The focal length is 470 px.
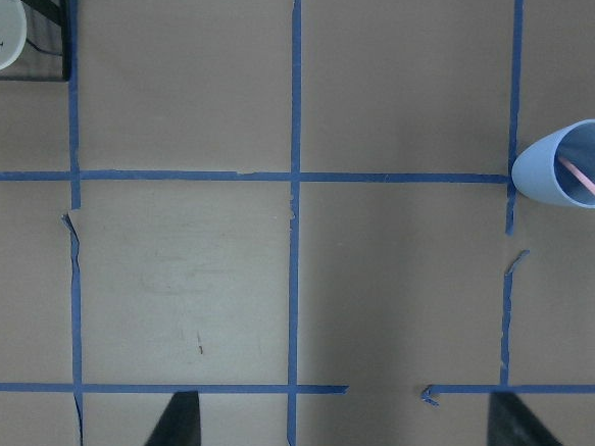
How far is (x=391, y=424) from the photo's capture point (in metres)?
0.53

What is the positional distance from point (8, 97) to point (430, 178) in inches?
18.30

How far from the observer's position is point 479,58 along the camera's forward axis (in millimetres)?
513

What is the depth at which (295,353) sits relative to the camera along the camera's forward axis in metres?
0.53

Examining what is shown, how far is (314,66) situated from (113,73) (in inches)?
8.52

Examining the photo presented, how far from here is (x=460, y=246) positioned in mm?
521

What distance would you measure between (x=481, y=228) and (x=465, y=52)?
192 millimetres

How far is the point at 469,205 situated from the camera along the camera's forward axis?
0.52m

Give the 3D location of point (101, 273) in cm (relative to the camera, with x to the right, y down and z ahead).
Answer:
(-21.5, 5.5, 52.2)

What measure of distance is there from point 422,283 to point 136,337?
32.3 centimetres

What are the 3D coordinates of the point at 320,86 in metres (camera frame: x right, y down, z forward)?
(0.026, -0.148, 0.514)

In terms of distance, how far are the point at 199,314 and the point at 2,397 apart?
0.787 feet

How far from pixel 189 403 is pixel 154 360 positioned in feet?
1.39

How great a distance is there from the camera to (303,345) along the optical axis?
0.53 m

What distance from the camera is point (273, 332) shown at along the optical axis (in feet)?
1.72

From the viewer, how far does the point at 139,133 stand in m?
0.52

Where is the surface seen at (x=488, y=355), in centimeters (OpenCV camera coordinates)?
(21.5, 15.0, 52.6)

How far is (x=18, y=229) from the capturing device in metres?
0.52
